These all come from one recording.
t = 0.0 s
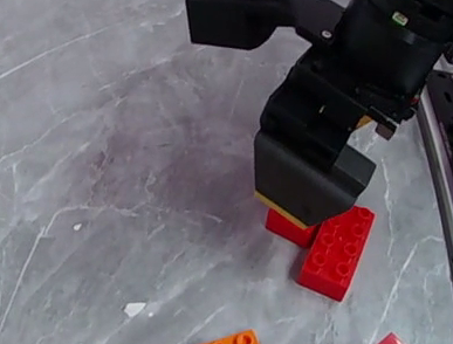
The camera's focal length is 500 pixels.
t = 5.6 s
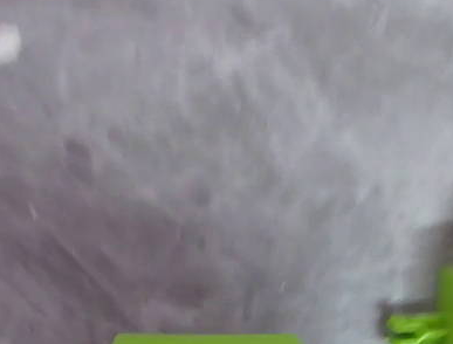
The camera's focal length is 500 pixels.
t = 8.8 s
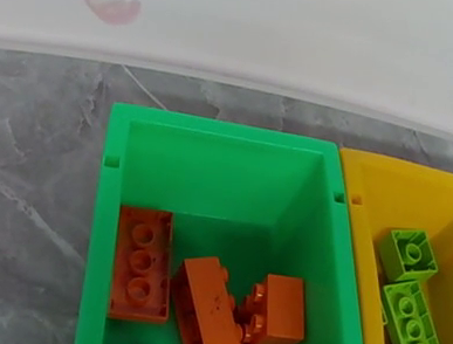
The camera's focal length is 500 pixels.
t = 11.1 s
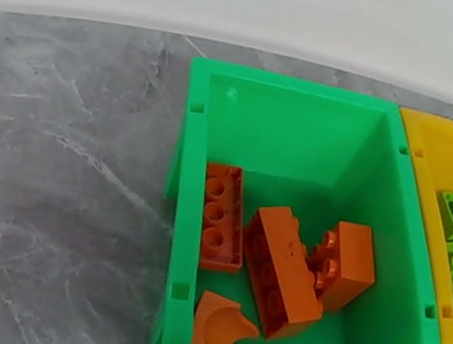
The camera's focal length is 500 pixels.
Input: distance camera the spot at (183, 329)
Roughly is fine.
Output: 17 cm
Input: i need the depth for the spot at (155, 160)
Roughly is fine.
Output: 30 cm
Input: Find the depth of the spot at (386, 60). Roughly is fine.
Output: 42 cm
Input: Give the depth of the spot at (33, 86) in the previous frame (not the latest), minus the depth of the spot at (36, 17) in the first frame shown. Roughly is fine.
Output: -20 cm
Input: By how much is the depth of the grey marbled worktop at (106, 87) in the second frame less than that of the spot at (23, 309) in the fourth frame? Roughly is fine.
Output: 12 cm
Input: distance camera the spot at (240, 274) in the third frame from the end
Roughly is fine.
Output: 11 cm
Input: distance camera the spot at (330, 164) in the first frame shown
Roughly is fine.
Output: 24 cm
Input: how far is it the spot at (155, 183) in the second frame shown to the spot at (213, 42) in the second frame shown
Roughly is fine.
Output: 4 cm
